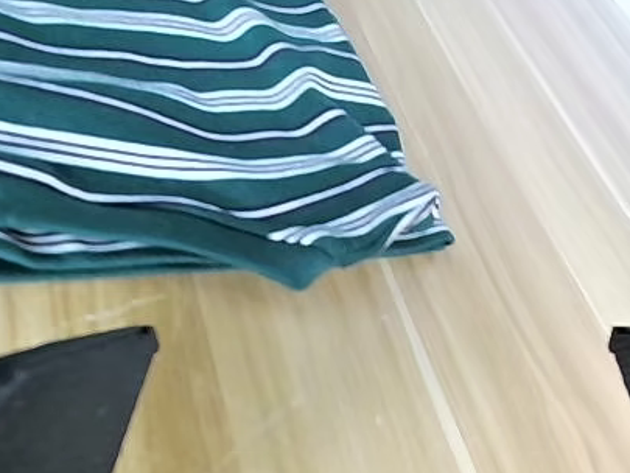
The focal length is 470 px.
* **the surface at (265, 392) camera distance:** 15.8cm.
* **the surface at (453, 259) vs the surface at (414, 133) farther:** The surface at (414, 133).
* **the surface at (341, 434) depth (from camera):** 16.1cm.
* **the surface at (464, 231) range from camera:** 25.9cm.
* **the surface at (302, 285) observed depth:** 18.8cm.
